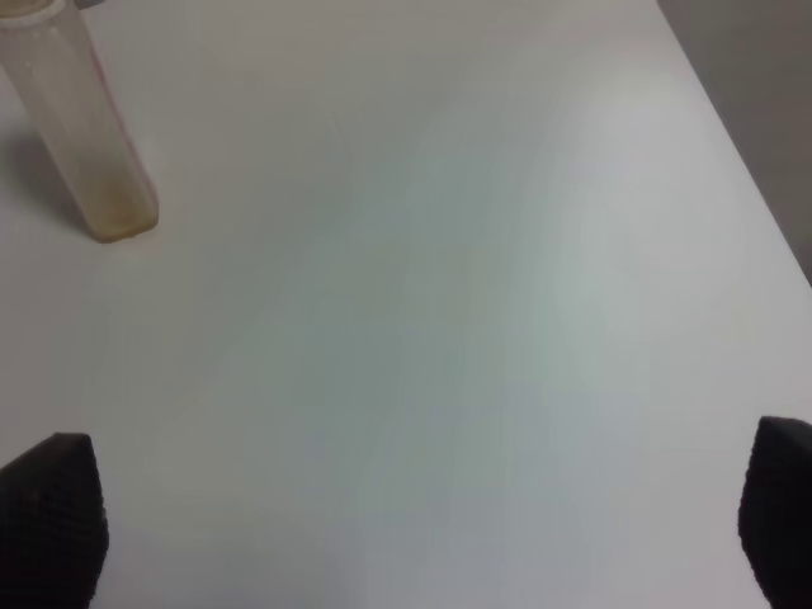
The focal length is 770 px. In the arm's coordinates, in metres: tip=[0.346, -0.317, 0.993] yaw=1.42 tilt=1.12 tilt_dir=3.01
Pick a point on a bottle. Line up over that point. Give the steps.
Bottle: pixel (48, 60)
Going straight down, the gripper lands: below the picture
Offset right in the picture ≈ -0.165 m
Offset up in the picture ≈ 0.271 m
Picture right, in the arm's axes = (cos(yaw), sin(yaw)) = (cos(1.42), sin(1.42)) = (0.150, 0.989)
Picture up, in the arm's axes = (-sin(yaw), cos(yaw)) = (-0.989, 0.150)
Move = offset right × picture right + offset up × picture up = -0.165 × (0.150, 0.989) + 0.271 × (-0.989, 0.150) = (-0.293, -0.123) m
Goal = tip + move = (0.346, -0.317) + (-0.293, -0.123) = (0.053, -0.440) m
Length of the move = √((-0.293)² + (-0.123)²) = 0.318 m
Already lined up (within 0.02 m)? 0.318 ≥ 0.02, so no
